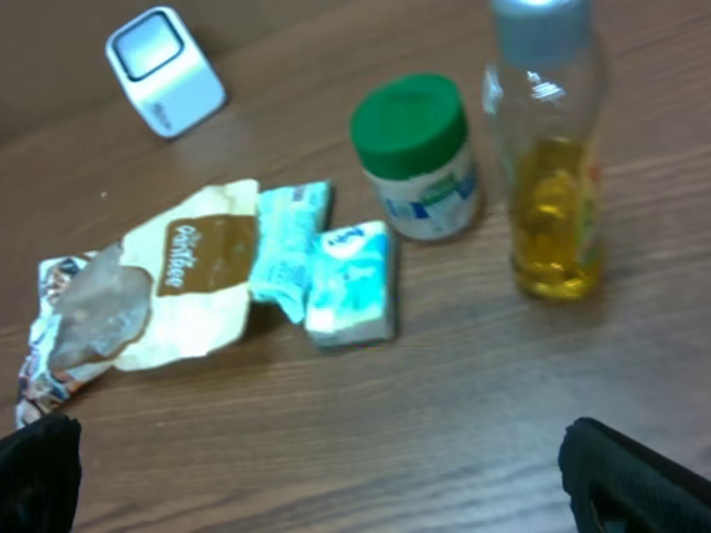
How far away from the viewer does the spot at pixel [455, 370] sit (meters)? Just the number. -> 0.263
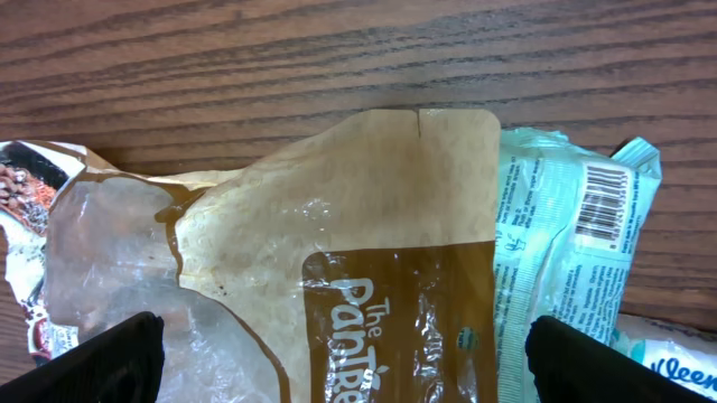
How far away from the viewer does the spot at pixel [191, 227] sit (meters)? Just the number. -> 0.120
